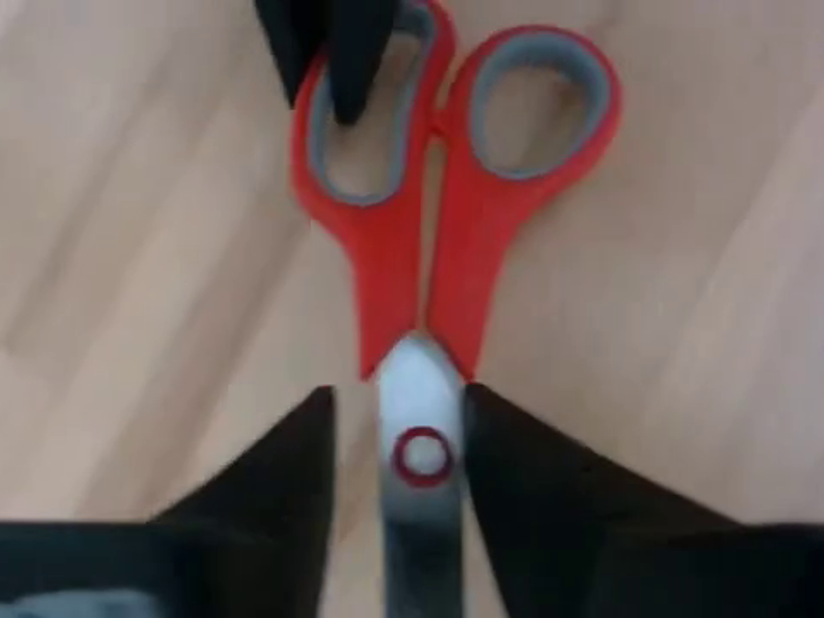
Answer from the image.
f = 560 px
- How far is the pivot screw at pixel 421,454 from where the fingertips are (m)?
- 0.018 meters
